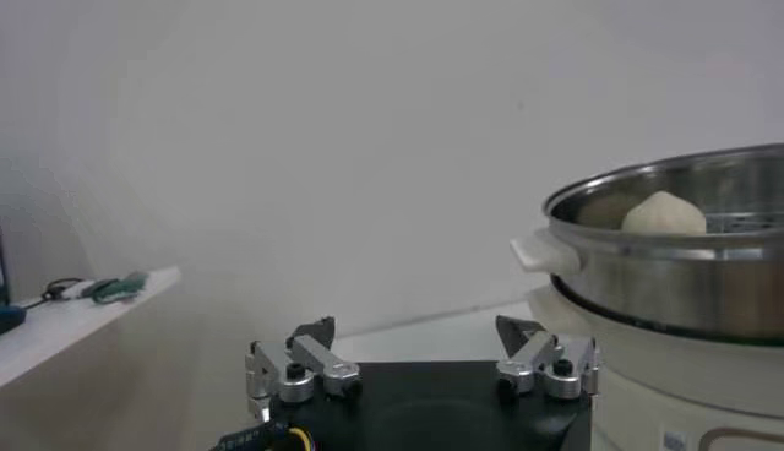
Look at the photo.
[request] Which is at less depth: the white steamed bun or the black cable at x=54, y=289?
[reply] the white steamed bun
